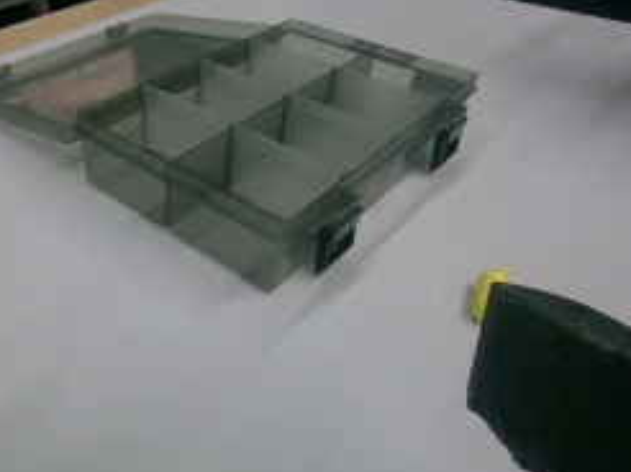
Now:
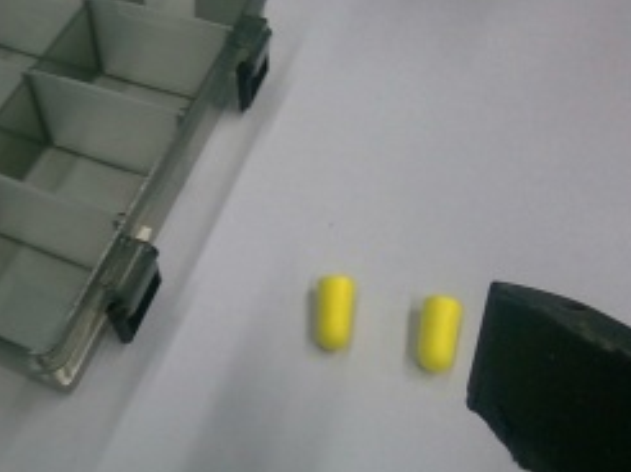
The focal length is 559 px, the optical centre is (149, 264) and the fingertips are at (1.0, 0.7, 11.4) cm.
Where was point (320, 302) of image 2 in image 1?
[476, 293]
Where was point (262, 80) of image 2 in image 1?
[451, 155]
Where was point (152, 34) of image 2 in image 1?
[377, 98]
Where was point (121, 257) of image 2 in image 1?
[340, 200]
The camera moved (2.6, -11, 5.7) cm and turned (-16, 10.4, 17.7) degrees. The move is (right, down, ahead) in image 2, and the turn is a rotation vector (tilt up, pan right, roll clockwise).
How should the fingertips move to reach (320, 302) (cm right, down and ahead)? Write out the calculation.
Match in image 1: (476, 293)
Lens distortion: small
With the camera's turn undone = (476, 293) rotated by (16, -10.4, -17.7) degrees = (334, 57)
Disparity in y = 57 - 302 = -245 px
Pixels from centre = 57 - 264 = -207 px
Depth = (focal length * move down - pixels from centre * move ahead) / disparity = (559 * (-11) - (-207) * 5.7) / (-245) = (-6149 - (-1179.9)) / (-245) = -4969.1 / (-245) = 20.3 cm
Right of the camera = (x - centre x) * depth / focal length = (320 - 149) * 20.3 / 559 = 6.2 cm
Down from the camera = (y - centre y) * depth / focal length = (302 - 264) * 20.3 / 559 = 1.4 cm
Offset = (right, down, depth) - fingertips = (6.2, 1.4, 20.3) - (1.0, 0.7, 11.4) = (5.2, 0.7, 8.9) cm
If I closed now, would that point be between the fingertips? no
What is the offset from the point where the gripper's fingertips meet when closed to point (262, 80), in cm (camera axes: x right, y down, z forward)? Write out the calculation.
Match in image 1: (451, 155)
Lens distortion: small
With the camera's turn undone = (451, 155) rotated by (16, -10.4, -17.7) degrees = (286, -83)
Disparity in y = -83 - 80 = -163 px
Pixels from centre = -83 - 264 = -347 px
Depth = (focal length * move down - pixels from centre * move ahead) / disparity = (559 * (-11) - (-347) * 5.7) / (-163) = (-6149 - (-1977.9)) / (-163) = -4171.1 / (-163) = 25.6 cm
Right of the camera = (x - centre x) * depth / focal length = (262 - 149) * 25.6 / 559 = 5.2 cm
Down from the camera = (y - centre y) * depth / focal length = (80 - 264) * 25.6 / 559 = -8.4 cm
Offset = (right, down, depth) - fingertips = (5.2, -8.4, 25.6) - (1.0, 0.7, 11.4) = (4.2, -9.1, 14.2) cm
If I closed now, would that point be between the fingertips? no
